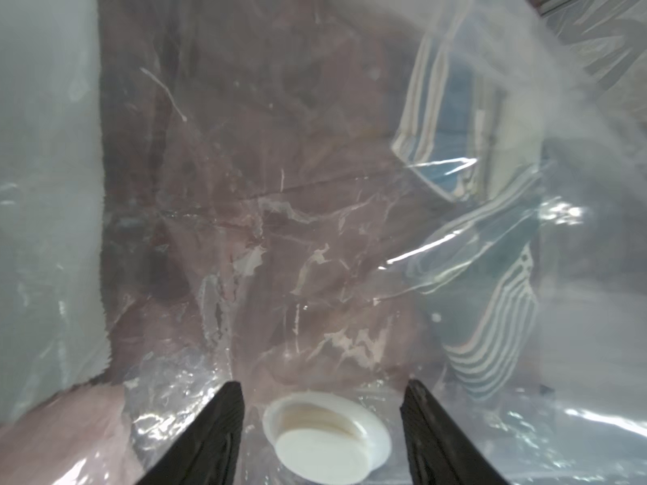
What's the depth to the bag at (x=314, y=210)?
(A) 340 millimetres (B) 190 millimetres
(B)
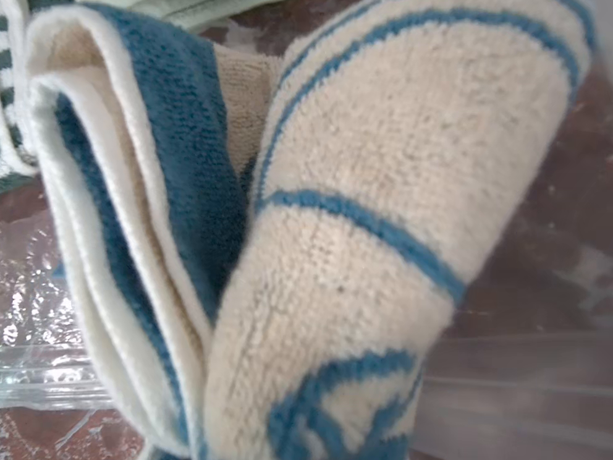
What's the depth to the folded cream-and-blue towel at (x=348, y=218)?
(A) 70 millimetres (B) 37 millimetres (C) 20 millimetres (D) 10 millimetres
(A)
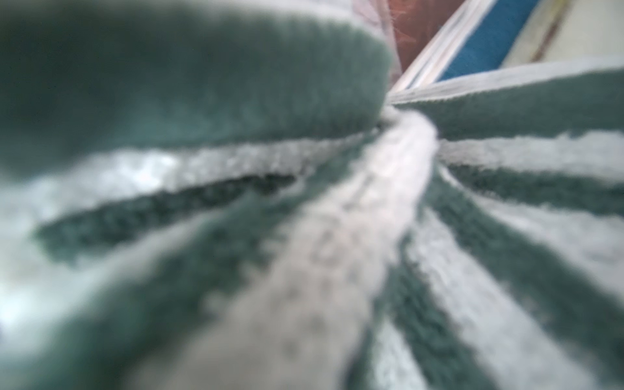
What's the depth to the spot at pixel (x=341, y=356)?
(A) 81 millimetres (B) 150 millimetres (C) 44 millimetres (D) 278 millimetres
(C)
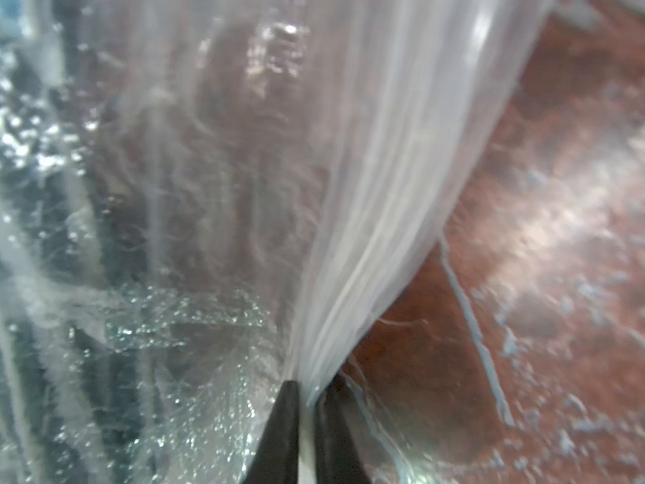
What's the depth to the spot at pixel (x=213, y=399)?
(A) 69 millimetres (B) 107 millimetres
(B)
